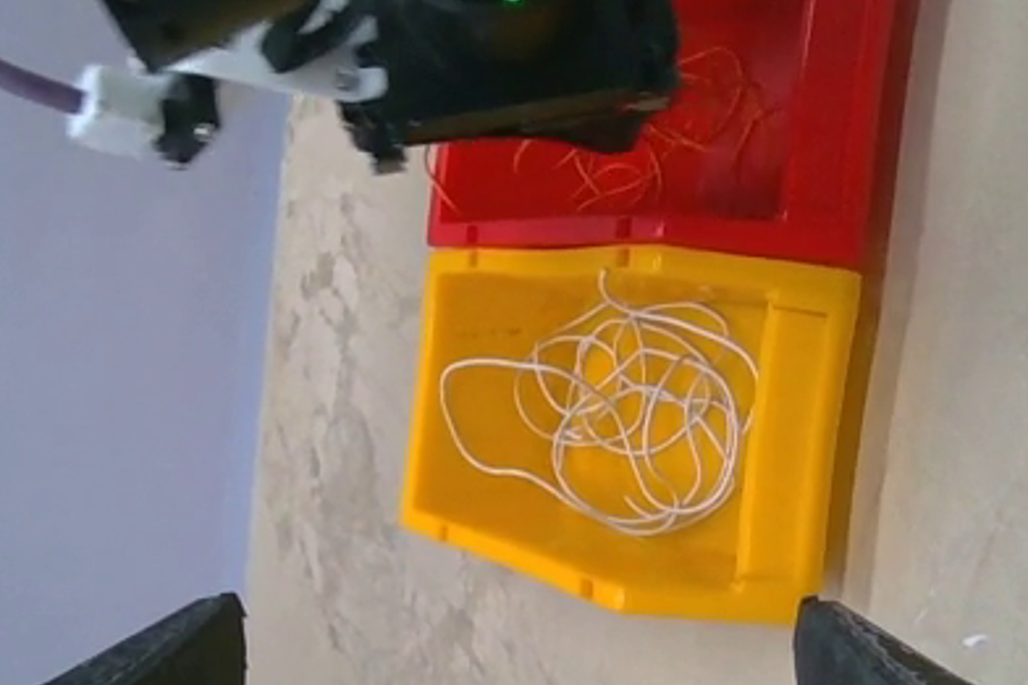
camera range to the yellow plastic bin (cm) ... 34.0
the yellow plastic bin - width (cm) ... 11.8
